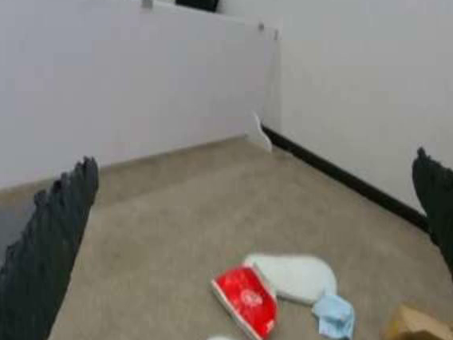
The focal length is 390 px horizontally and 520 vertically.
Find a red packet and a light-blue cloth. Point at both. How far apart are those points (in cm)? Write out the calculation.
Red packet: pixel (242, 290), depth ≈ 87.8 cm
Light-blue cloth: pixel (336, 314), depth ≈ 91.7 cm
Offset in the image plane ≈ 22.8 cm
Depth offset = 91.7 - 87.8 = 3.9 cm
Total distance = sqrt(offset in the image plane^2 + depth offset^2) = sqrt(22.8^2 + 3.9^2) = 23.1 cm
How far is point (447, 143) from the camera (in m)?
1.501
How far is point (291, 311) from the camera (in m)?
0.932
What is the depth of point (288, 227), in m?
1.274
